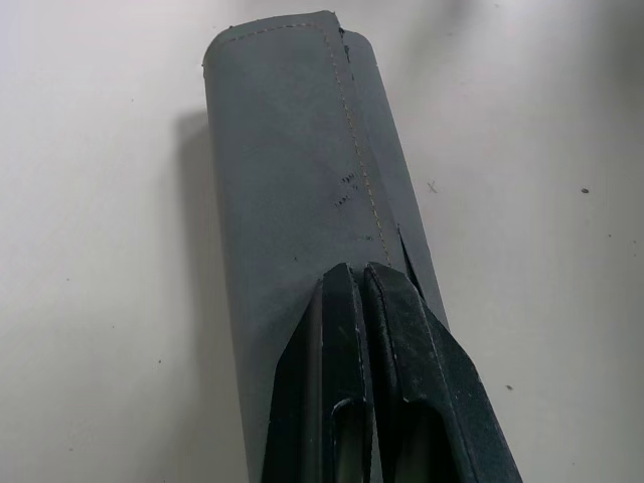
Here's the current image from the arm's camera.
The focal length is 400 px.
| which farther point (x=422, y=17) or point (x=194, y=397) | Point (x=422, y=17) |
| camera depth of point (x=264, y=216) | 10.7 cm |
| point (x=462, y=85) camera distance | 17.2 cm |
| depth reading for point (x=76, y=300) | 13.6 cm |
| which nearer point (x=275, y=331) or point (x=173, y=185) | Point (x=275, y=331) |
